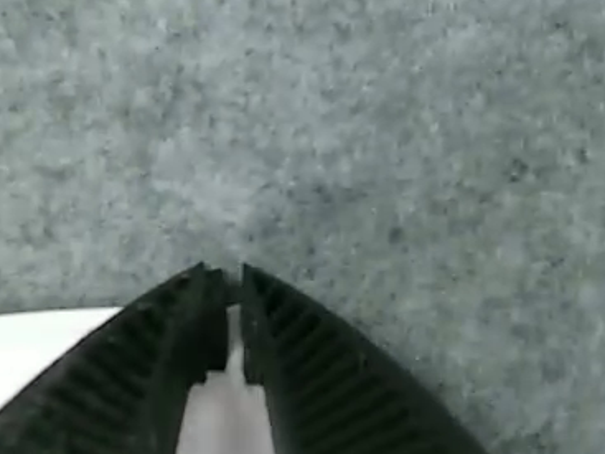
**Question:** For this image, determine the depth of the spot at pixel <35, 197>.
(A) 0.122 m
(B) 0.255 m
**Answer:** A

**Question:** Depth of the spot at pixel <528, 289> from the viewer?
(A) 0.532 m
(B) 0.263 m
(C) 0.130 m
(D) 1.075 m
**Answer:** C

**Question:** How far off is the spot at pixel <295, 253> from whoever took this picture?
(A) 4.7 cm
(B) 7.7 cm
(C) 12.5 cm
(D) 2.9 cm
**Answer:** C

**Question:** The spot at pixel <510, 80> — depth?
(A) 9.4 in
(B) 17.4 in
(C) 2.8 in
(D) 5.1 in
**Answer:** D

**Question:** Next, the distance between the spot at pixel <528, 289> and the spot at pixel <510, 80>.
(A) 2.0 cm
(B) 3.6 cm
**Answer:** B

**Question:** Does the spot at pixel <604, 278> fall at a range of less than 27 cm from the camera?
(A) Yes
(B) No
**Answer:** A

